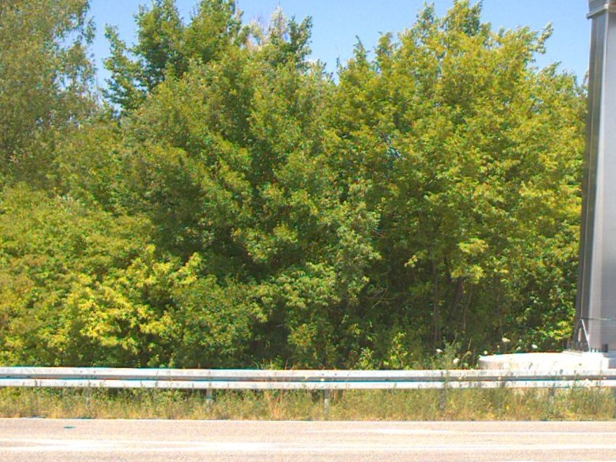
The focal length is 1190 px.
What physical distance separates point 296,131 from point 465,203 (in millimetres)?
3735

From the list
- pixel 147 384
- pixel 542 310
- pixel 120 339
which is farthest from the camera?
pixel 542 310

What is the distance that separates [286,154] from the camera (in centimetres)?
2222

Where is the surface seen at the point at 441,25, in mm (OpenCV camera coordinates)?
(2763, -4036, 24518)

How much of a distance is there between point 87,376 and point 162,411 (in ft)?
4.49

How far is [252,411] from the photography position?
785 inches

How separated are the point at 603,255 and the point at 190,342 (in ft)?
26.9

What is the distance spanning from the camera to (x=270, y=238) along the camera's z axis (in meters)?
21.9

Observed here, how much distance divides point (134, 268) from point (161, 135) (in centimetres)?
307

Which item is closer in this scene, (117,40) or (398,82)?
(398,82)

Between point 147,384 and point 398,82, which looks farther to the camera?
point 398,82

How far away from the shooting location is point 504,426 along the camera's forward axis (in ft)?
60.0

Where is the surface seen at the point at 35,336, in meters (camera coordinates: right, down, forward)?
(-5.12, 1.92, 22.97)

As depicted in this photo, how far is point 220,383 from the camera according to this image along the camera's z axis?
20095mm

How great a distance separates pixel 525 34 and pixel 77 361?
1122cm

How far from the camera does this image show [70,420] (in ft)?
63.0

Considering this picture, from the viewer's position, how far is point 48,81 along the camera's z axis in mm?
31843

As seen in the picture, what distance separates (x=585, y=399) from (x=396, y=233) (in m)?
5.02

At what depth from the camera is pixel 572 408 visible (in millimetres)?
20421

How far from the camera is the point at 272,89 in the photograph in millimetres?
21859

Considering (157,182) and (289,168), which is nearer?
(289,168)

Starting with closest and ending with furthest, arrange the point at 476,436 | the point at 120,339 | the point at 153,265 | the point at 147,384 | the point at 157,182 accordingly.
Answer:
the point at 476,436, the point at 147,384, the point at 120,339, the point at 153,265, the point at 157,182

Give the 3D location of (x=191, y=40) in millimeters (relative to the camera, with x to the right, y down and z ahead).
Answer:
(-2557, -4001, 26855)
